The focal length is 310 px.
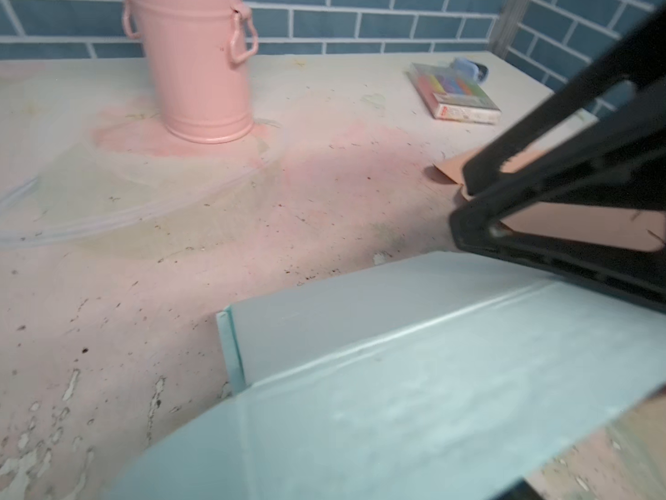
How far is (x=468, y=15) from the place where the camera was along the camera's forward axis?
673mm

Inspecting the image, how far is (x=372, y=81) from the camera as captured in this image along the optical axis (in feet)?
1.661

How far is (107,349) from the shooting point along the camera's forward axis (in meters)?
0.188

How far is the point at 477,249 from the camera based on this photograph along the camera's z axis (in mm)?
112

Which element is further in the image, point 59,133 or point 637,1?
point 637,1

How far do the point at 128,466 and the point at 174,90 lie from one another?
0.290 meters

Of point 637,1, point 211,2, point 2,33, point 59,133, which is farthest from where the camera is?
point 637,1

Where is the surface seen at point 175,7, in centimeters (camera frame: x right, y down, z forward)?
(-12.1, -17.4, 26.1)

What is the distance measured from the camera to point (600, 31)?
1.898ft

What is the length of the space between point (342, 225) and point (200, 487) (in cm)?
22.9

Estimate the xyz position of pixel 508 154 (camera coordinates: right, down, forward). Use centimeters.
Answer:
(7.5, -3.7, 13.0)

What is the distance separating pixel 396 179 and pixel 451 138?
13.9 centimetres

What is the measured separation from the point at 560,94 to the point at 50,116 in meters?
0.436

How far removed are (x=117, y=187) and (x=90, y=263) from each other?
0.261ft

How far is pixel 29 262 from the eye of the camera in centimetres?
22.3

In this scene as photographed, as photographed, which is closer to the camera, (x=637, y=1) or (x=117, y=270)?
(x=117, y=270)

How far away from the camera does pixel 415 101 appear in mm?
479

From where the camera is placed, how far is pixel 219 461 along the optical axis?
0.237ft

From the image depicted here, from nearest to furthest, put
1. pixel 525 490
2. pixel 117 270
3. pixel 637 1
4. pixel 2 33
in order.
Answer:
1. pixel 525 490
2. pixel 117 270
3. pixel 2 33
4. pixel 637 1

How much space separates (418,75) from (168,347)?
0.505m

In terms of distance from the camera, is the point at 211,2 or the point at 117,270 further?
the point at 211,2

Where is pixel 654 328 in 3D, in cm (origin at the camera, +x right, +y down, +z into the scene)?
(9.1, 2.1, 8.1)

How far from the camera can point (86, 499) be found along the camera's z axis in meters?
0.140
